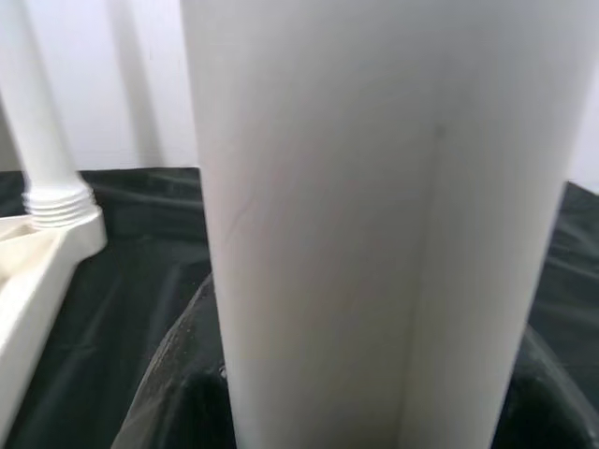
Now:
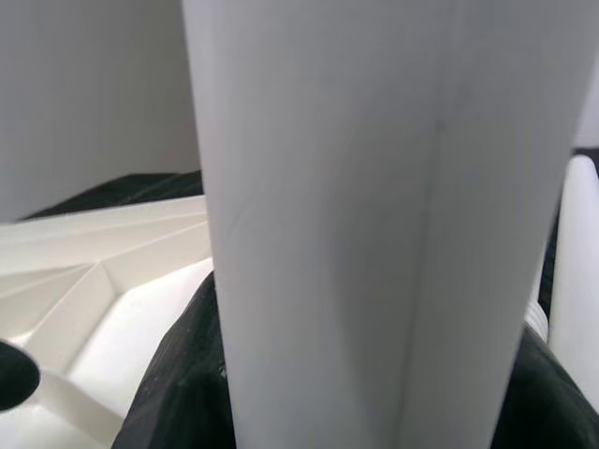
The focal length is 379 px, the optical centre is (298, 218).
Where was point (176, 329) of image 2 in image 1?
on the gripper
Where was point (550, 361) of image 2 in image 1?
on the gripper
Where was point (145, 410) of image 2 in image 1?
on the gripper
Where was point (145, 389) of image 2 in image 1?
on the gripper
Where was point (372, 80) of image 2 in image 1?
out of view
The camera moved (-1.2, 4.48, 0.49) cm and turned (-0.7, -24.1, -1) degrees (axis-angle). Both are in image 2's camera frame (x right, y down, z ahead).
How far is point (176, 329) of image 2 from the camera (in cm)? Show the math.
In image 1: it moves with the camera, so can't triangulate
Depth by eye ≈ 6.7 cm
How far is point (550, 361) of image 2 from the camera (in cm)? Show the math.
In image 1: it moves with the camera, so can't triangulate
Depth by eye ≈ 6.5 cm
